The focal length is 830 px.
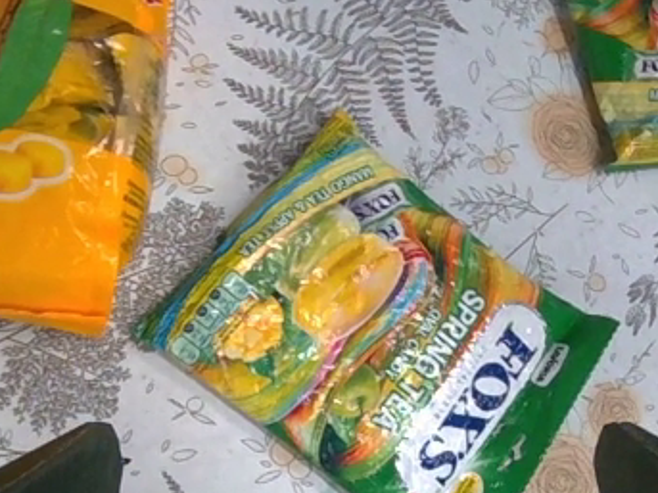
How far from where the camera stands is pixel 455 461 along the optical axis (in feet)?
1.092

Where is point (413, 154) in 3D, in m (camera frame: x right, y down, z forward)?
(0.040, -0.043, 0.395)

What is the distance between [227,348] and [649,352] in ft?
0.676

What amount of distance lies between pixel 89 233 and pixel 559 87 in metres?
0.253

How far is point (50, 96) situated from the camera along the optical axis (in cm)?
29.7

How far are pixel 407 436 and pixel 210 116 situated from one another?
6.55 inches

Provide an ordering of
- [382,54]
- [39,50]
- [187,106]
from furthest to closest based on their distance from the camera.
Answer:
[382,54] > [187,106] > [39,50]

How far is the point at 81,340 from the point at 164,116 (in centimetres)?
9.7

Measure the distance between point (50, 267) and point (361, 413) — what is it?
0.130m

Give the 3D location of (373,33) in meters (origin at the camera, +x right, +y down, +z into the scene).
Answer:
(0.022, -0.102, 0.410)

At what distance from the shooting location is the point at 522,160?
40.7cm

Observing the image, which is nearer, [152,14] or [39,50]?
[39,50]

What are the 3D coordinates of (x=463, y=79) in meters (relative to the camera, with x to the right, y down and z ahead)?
(0.067, -0.082, 0.414)

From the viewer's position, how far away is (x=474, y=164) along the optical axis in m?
0.401

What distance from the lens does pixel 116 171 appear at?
0.980 ft

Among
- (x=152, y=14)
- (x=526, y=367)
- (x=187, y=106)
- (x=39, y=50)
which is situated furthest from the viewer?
(x=187, y=106)

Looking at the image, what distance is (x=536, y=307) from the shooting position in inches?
14.21

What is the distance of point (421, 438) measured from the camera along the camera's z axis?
12.98 inches

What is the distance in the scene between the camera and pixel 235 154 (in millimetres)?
375

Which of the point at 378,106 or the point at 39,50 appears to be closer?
the point at 39,50

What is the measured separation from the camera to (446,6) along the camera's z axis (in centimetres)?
42.4

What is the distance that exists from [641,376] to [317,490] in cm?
16.7

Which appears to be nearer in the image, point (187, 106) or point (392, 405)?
point (392, 405)
